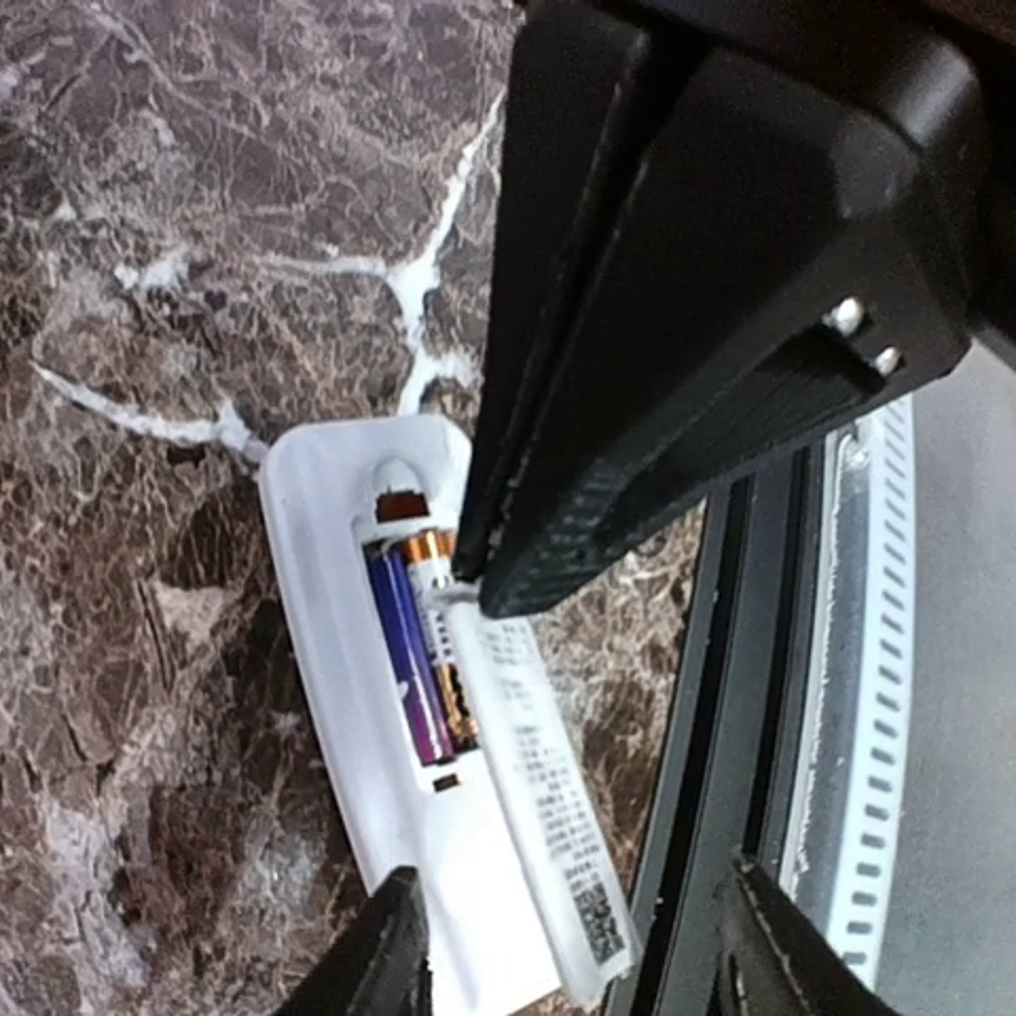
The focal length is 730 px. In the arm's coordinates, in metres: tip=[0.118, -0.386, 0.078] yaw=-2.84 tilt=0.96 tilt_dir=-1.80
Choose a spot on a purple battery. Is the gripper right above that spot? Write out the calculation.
Purple battery: pixel (392, 591)
Where the gripper would land: (577, 896)
Offset right in the picture ≈ -0.012 m
Offset up in the picture ≈ 0.054 m
Picture right, in the arm's axes = (cos(yaw), sin(yaw)) = (cos(-2.84), sin(-2.84)) = (-0.955, -0.297)
Picture up, in the arm's axes = (-sin(yaw), cos(yaw)) = (0.297, -0.955)
Move = offset right × picture right + offset up × picture up = -0.012 × (-0.955, -0.297) + 0.054 × (0.297, -0.955) = (0.027, -0.048) m
New position = tip + move = (0.118, -0.386) + (0.027, -0.048) = (0.145, -0.434) m
Distance to move = √(0.027² + (-0.048)²) = 0.055 m
Lined up (within 0.02 m)? 0.055 ≥ 0.02, so no
